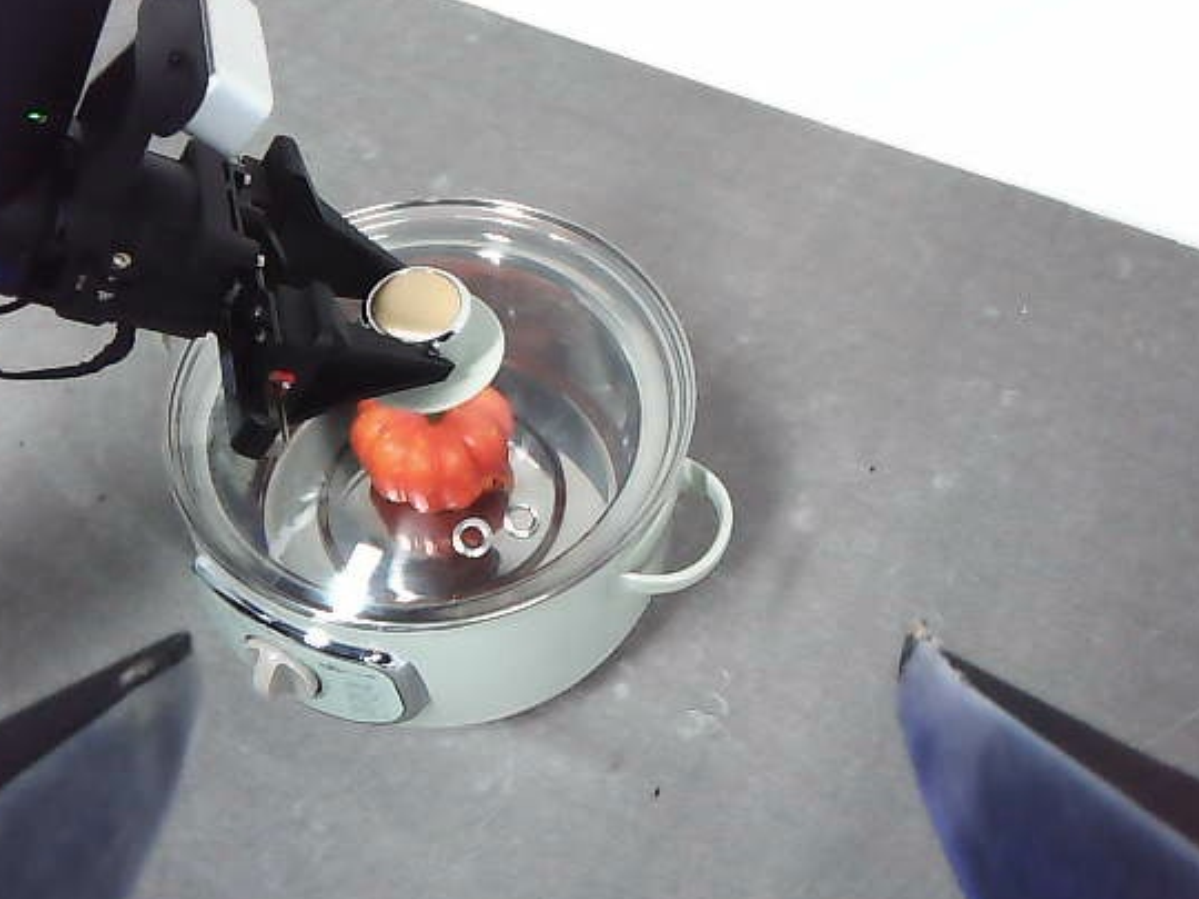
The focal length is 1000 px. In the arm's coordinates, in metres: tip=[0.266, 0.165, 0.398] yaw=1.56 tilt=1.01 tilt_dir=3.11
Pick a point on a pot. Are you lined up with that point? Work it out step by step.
Pot: at (494, 649)
Going straight down, the gripper lands: below the picture
Gap right in the picture ≈ -0.013 m
Gap up in the picture ≈ 0.134 m
Picture right, in the arm's axes = (cos(yaw), sin(yaw)) = (cos(1.56), sin(1.56)) = (0.011, 1.000)
Picture up, in the arm's axes = (-sin(yaw), cos(yaw)) = (-1.000, 0.011)
Move = gap right × picture right + gap up × picture up = -0.013 × (0.011, 1.000) + 0.134 × (-1.000, 0.011) = (-0.134, -0.012) m
New position = tip + move = (0.266, 0.165) + (-0.134, -0.012) = (0.132, 0.153) m
Distance to move = √((-0.134)² + (-0.012)²) = 0.135 m
Lined up (within 0.02 m)? 0.135 ≥ 0.02, so no
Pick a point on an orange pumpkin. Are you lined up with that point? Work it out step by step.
Orange pumpkin: at (429, 449)
Going straight down, the gripper lands: below the picture
Gap right in the picture ≈ -0.049 m
Gap up in the picture ≈ 0.232 m
Picture right, in the arm's axes = (cos(yaw), sin(yaw)) = (cos(1.56), sin(1.56)) = (0.011, 1.000)
Picture up, in the arm's axes = (-sin(yaw), cos(yaw)) = (-1.000, 0.011)
Move = gap right × picture right + gap up × picture up = -0.049 × (0.011, 1.000) + 0.232 × (-1.000, 0.011) = (-0.233, -0.046) m
New position = tip + move = (0.266, 0.165) + (-0.233, -0.046) = (0.033, 0.119) m
Distance to move = √((-0.233)² + (-0.046)²) = 0.237 m
Lined up (within 0.02 m)? 0.237 ≥ 0.02, so no
